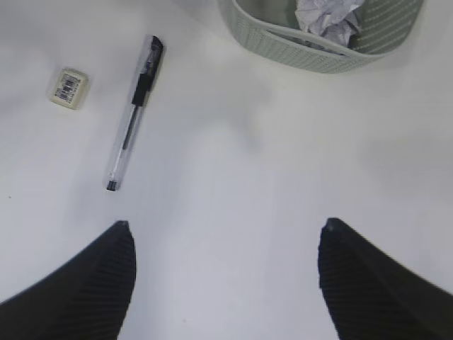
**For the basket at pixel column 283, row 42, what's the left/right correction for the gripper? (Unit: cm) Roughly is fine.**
It comes to 5 centimetres to the right.

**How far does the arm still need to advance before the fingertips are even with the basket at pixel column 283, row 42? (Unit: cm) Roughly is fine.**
Around 18 centimetres to go.

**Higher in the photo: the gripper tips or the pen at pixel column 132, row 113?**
The pen at pixel column 132, row 113 is higher in the photo.

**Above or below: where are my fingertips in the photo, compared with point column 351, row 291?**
In the photo, the fingertips are above point column 351, row 291.

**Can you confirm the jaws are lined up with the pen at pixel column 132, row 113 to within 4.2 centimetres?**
No

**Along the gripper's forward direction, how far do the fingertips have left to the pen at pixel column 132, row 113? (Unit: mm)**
Approx. 217 millimetres.

